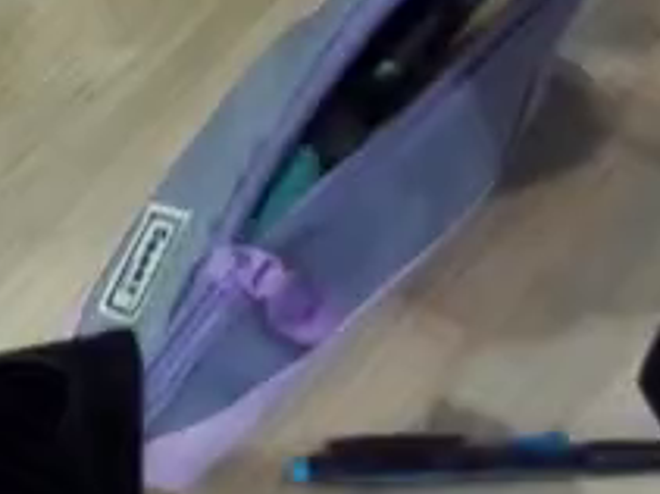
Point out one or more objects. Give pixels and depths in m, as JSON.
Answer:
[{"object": "bag", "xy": [401, 176], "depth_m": 0.356}]

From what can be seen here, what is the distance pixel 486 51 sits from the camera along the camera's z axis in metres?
0.367

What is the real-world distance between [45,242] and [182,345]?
102 millimetres

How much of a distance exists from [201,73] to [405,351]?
128 mm

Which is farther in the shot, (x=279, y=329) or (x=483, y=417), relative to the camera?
(x=483, y=417)

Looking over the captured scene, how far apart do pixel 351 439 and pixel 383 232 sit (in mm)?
81

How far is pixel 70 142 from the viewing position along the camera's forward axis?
41.9 cm

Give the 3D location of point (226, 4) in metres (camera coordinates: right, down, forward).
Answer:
(-0.040, -0.093, 0.439)

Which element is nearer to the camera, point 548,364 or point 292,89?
point 292,89

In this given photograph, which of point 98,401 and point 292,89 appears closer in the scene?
point 98,401

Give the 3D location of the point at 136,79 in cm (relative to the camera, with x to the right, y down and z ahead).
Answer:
(-7.3, -6.3, 42.7)

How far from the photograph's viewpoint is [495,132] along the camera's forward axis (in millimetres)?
385

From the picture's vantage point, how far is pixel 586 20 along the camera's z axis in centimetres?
45.2

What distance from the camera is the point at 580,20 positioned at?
45.1cm

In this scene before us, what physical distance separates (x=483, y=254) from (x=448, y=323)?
0.028 m

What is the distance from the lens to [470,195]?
0.389m

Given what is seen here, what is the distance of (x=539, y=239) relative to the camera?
42.9 centimetres

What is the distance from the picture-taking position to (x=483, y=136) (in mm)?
378
